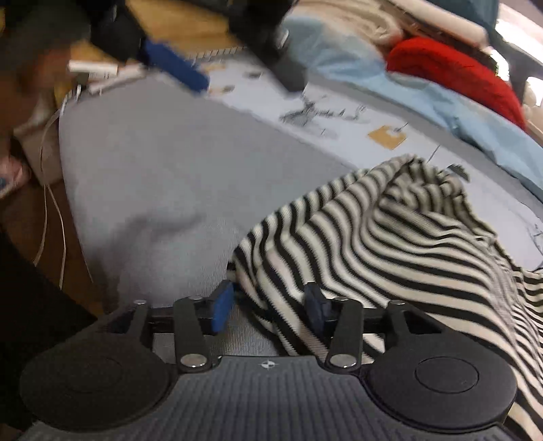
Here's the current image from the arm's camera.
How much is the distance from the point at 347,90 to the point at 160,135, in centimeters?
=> 58.7 centimeters.
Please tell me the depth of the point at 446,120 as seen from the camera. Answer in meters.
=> 0.595 meters.
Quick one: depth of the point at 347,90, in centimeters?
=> 69.1 centimeters.
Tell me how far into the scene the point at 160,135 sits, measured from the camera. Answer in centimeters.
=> 41.1 centimeters.
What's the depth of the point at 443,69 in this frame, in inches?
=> 22.5 inches.
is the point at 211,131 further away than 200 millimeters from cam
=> Yep.
